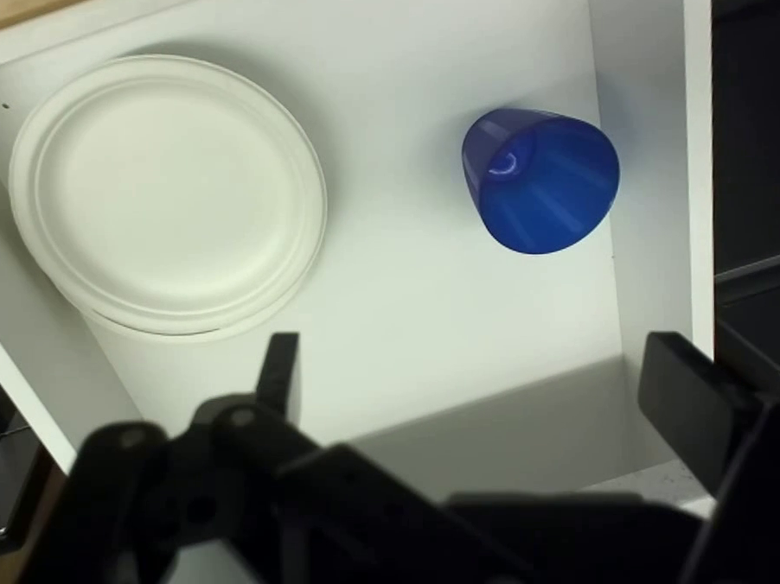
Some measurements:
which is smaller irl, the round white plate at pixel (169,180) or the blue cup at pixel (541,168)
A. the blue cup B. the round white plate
A
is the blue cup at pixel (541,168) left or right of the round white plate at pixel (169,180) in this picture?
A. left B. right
B
